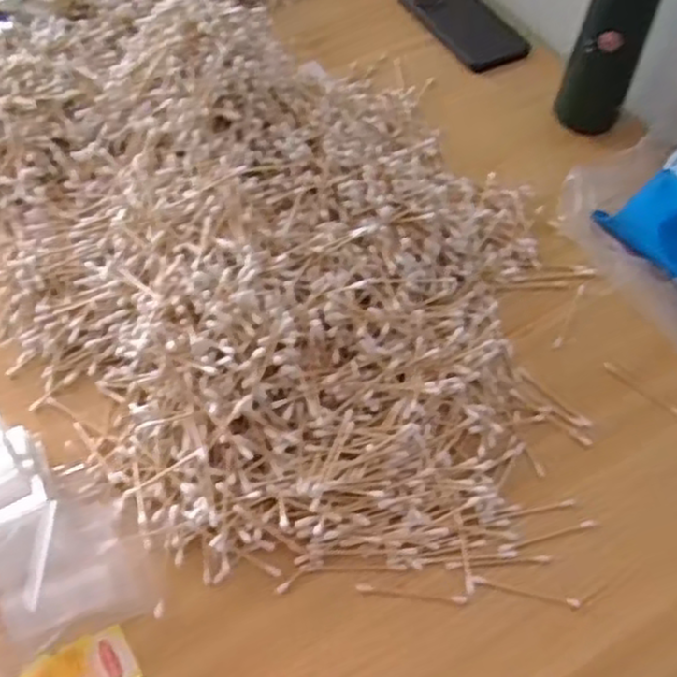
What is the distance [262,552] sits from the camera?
18.21 inches

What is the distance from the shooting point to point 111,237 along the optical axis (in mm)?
557

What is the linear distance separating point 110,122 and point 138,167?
0.240 feet

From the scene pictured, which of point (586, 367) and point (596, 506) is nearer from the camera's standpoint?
point (596, 506)

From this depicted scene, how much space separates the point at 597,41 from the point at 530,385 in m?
0.300

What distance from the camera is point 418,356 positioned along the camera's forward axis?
1.711 ft

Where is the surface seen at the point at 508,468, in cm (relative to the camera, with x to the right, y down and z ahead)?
(11.6, 9.0, 50.4)

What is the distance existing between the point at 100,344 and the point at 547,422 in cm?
32.8

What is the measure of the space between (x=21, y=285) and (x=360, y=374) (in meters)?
0.271

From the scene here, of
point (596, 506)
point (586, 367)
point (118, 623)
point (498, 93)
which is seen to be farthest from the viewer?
point (498, 93)

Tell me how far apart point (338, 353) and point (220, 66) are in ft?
0.836

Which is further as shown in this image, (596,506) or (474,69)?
(474,69)

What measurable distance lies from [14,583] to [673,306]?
50.1 cm

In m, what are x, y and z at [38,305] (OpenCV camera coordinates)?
(-0.228, -0.024, 0.560)

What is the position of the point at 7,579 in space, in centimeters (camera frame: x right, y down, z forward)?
(-20.2, 14.7, 43.4)

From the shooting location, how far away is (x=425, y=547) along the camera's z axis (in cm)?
46.8

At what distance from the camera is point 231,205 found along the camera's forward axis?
54.3 centimetres

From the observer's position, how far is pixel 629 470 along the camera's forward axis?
1.670ft

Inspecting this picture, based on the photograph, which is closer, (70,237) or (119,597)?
(119,597)

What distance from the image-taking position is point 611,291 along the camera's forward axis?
0.581 m

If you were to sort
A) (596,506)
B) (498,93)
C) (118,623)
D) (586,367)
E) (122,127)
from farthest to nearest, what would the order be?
1. (498,93)
2. (122,127)
3. (586,367)
4. (596,506)
5. (118,623)

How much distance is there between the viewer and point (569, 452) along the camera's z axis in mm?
513

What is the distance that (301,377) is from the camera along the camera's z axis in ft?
1.615
